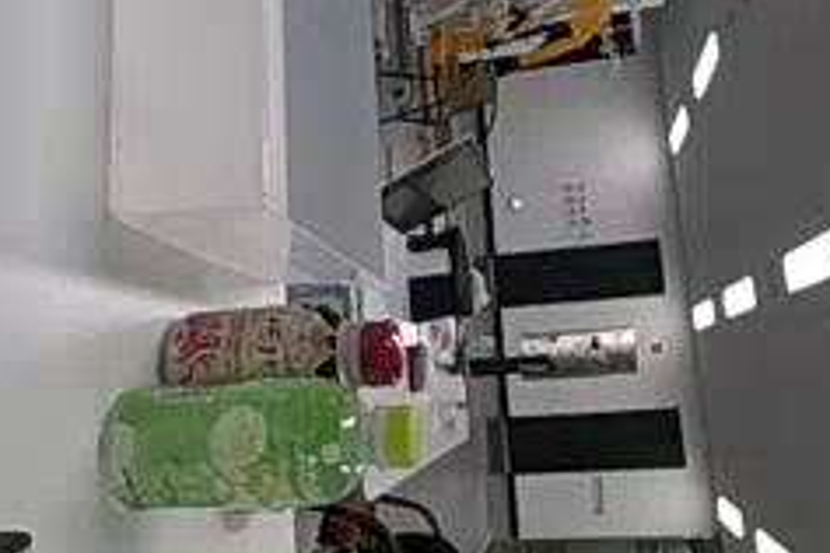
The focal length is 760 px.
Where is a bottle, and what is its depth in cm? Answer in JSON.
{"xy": [267, 446], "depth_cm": 35.8}
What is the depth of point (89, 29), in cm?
40.3
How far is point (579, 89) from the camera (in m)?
6.936
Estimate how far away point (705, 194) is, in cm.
683.4
